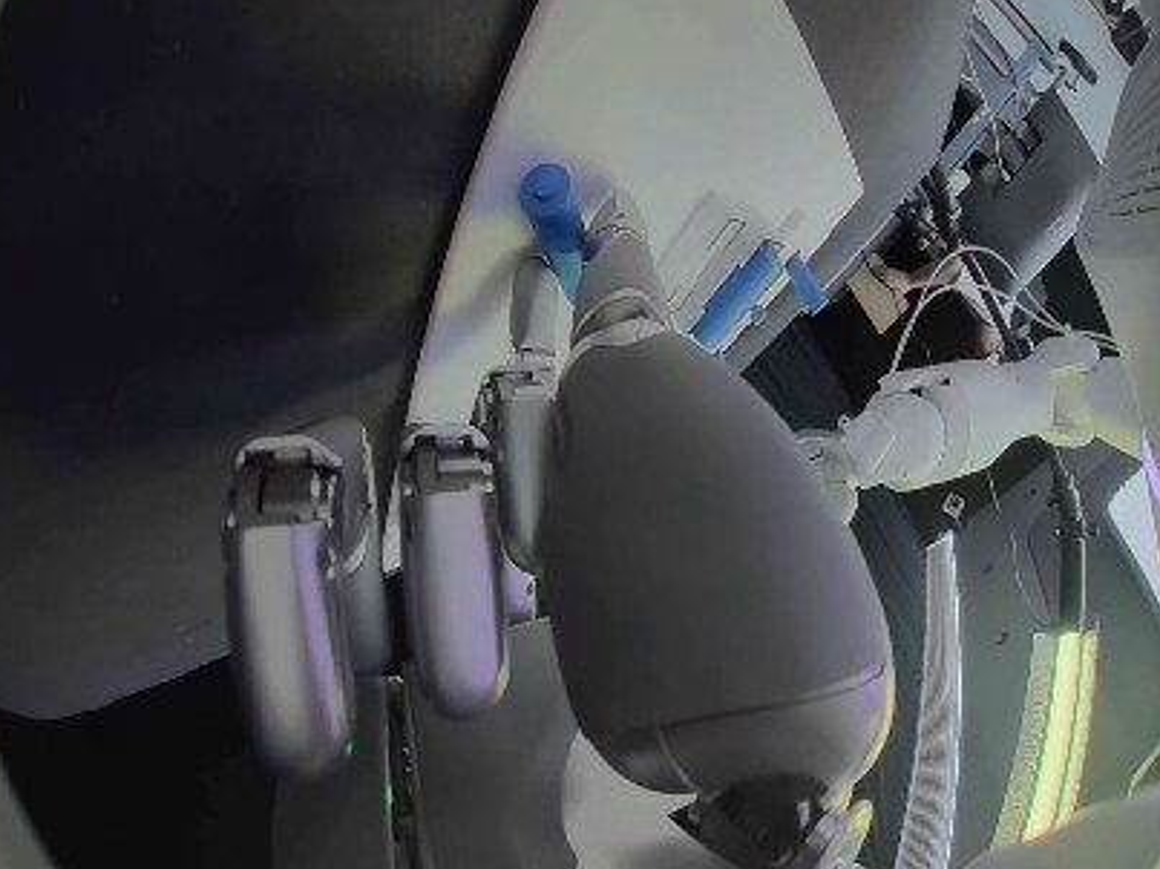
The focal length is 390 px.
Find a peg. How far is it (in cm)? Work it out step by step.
Location: (551, 217)
Opposite edges: (533, 237), (583, 224)
Size in the image = √((583 - 533)² + (237 - 224)²) = 52 px
Physical size ≈ 1.5 cm
Distance from the camera = focal length · physical size / size in the image = 390 · 1.5 / 52 = 11.2 cm
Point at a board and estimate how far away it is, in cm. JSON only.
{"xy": [698, 15], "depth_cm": 8.9}
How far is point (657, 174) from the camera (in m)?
0.133
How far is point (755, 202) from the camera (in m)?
0.196
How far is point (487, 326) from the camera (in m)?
0.141
